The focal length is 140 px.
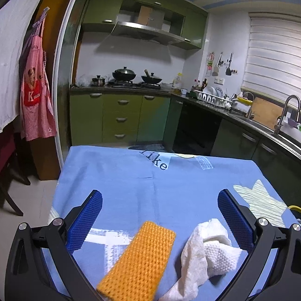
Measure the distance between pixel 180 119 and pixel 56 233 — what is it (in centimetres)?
169.5

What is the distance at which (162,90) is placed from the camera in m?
1.867

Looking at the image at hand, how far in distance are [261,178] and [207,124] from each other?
3.124 ft

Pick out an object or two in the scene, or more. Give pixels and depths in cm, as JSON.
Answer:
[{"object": "orange sponge", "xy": [138, 257], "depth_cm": 14.8}, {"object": "crumpled white paper towel", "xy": [205, 249], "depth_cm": 15.1}, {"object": "blue tablecloth", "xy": [136, 180], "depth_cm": 32.0}]

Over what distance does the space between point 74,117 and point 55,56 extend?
2.825 ft

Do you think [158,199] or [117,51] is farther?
[117,51]

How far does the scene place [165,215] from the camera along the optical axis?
24.8 cm

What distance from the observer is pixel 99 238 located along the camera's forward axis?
0.185 m

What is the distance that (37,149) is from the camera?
94.9cm

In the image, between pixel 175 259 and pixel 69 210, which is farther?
pixel 69 210

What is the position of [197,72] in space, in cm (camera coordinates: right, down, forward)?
(69.8, -118.9, 185.8)

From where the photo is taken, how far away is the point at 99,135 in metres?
1.675

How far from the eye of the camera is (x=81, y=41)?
1.354 metres

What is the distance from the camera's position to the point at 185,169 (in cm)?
37.9

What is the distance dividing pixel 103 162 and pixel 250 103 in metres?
1.631

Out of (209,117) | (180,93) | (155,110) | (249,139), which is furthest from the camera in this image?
(180,93)

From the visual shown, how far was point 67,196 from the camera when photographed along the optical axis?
0.247m

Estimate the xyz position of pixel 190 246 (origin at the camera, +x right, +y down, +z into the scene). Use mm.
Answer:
(54, 132, 157)
